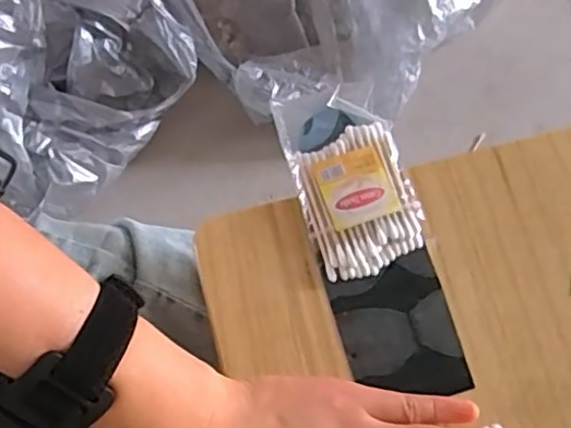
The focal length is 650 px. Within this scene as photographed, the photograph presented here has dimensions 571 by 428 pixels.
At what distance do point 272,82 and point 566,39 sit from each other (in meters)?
0.50

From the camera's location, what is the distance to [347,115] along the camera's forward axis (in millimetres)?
389

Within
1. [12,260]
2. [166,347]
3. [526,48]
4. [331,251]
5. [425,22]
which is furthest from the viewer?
[526,48]

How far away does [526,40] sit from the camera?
3.463 feet

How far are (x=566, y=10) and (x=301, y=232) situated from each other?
0.91m

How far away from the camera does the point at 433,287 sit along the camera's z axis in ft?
1.19

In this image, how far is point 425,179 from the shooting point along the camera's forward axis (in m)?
0.39

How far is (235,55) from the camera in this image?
1.00 m

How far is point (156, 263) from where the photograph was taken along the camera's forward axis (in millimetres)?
410

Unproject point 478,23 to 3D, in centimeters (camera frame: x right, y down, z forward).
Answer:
(31.0, -30.6, 104.6)

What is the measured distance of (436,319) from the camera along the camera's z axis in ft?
1.17

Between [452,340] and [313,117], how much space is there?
0.498 feet

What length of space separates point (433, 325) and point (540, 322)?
0.191ft

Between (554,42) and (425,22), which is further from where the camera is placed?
(554,42)

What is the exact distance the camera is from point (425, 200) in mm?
381

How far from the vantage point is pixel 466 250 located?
370mm

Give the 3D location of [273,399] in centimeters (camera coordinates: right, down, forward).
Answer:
(-0.6, 8.9, 31.2)

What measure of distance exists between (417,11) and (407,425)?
2.409ft

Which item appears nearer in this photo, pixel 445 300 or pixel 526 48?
pixel 445 300

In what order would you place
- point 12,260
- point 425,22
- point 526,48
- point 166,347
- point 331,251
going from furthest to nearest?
point 526,48 → point 425,22 → point 331,251 → point 166,347 → point 12,260

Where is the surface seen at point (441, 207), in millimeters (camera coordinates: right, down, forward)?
(91, -3, 378)

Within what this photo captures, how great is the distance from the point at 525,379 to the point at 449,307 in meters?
0.05

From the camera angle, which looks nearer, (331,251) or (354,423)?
(354,423)
